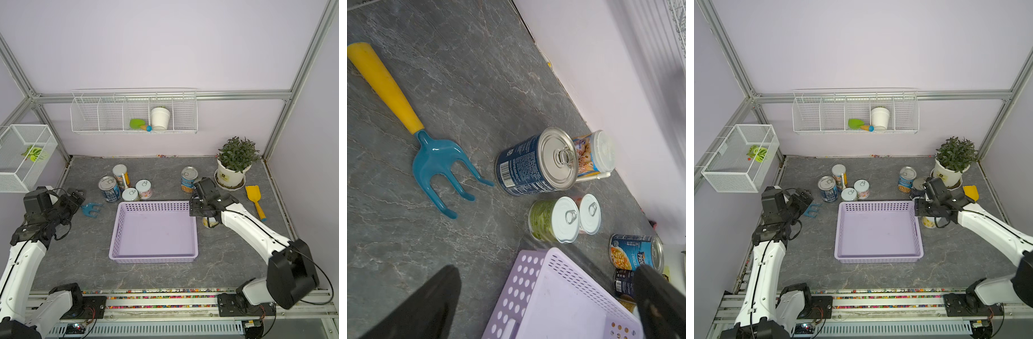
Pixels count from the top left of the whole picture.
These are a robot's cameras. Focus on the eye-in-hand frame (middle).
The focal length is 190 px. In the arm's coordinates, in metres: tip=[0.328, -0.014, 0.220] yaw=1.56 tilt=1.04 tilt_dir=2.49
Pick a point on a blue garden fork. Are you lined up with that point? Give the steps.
Blue garden fork: at (434, 164)
Spot straight below the gripper: (424, 247)
Gap right in the image ≈ -0.006 m (as if seen from straight overhead; perspective puts the point's pixel right of the landing spot)
Gap up in the image ≈ 0.096 m
Image right, in the arm's axes = (cos(yaw), sin(yaw)) = (cos(1.56), sin(1.56)) = (0.011, 1.000)
Image up, in the arm's axes = (-sin(yaw), cos(yaw)) = (-1.000, 0.011)
Move = gap right × image right + gap up × image up = -0.006 × (0.011, 1.000) + 0.096 × (-1.000, 0.011) = (-0.096, -0.005) m
Target = tip + move = (0.328, -0.014) + (-0.096, -0.005) = (0.232, -0.019) m
Length of the move = √((-0.096)² + (-0.005)²) = 0.096 m
Lined up (within 0.02 m)? 0.096 ≥ 0.02, so no
